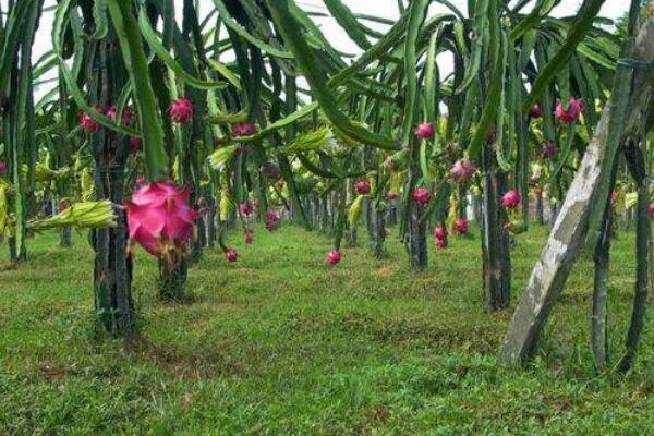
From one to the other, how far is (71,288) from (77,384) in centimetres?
421

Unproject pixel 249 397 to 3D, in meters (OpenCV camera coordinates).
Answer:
(-0.33, 0.76, 3.45)

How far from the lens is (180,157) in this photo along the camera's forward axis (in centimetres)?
283

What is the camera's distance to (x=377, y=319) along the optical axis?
5.36m

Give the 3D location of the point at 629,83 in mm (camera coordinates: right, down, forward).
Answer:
(1029, -458, 2770)

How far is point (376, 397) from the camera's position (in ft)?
11.2

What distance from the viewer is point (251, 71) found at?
2611mm

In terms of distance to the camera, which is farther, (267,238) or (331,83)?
(267,238)

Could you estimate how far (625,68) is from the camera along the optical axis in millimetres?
2770

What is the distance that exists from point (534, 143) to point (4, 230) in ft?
11.5

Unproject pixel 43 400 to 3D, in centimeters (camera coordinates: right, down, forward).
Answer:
(-114, 73, 326)

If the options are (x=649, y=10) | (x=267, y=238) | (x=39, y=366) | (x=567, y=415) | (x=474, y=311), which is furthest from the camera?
(x=267, y=238)

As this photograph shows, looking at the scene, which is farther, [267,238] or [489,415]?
[267,238]

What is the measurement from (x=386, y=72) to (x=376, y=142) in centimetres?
265

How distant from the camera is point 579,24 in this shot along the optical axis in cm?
212

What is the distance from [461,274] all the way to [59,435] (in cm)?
571

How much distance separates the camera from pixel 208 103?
2.87 m

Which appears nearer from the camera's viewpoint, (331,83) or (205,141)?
(331,83)

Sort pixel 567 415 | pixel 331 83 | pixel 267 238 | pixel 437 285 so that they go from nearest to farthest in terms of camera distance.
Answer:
pixel 331 83
pixel 567 415
pixel 437 285
pixel 267 238

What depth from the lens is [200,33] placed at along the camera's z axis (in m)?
2.62

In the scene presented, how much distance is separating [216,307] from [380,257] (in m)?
4.35

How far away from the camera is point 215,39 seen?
299 cm

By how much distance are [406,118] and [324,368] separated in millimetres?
2028
